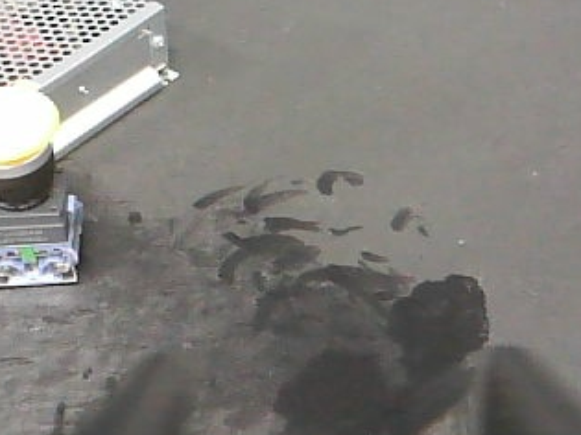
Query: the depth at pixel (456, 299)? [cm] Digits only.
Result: 37.2
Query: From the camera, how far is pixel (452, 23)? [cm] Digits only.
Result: 51.6
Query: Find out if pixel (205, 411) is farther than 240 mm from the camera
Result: Yep.
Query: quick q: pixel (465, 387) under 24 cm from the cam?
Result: Nope.
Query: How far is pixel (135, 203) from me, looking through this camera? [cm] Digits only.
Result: 40.6
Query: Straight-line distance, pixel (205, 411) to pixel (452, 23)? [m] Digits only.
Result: 0.286
